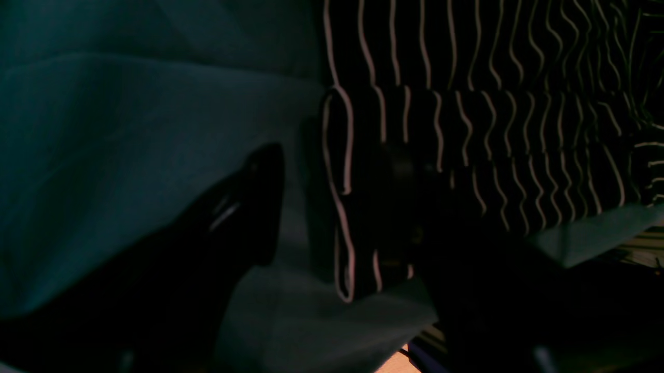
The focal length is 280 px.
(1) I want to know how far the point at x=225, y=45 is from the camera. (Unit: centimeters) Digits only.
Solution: 15
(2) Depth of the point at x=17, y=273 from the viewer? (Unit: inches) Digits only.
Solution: 4
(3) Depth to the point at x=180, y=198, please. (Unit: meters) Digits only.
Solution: 0.14
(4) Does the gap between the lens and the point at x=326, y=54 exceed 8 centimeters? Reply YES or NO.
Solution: YES.
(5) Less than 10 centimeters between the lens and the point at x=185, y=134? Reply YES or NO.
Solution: NO.
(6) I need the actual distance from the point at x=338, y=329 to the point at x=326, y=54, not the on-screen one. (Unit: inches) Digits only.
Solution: 7
